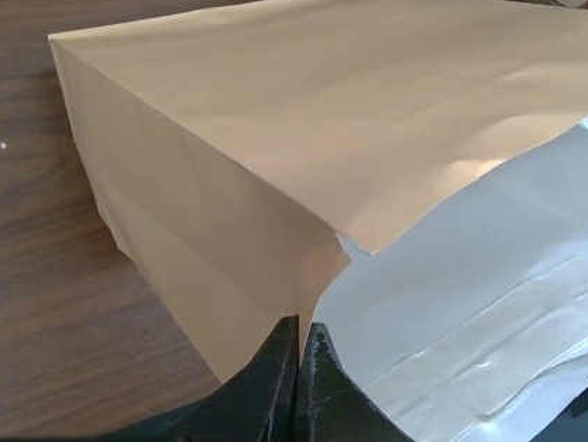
From the lens, the surface at 185,365 is about 392 millimetres away.
From the lens, the surface at 505,119 is about 151 millimetres away.
Measured from the camera, the surface at 585,438 is 559 millimetres away.
The z-distance from the camera to the surface at 265,127 is 170 millimetres.
The distance from the camera to the surface at 137,343 is 378 millimetres.
Along the camera's viewing axis, the surface at 85,314 is 364 millimetres out.
The surface at 210,304 has a depth from the camera of 194 millimetres.
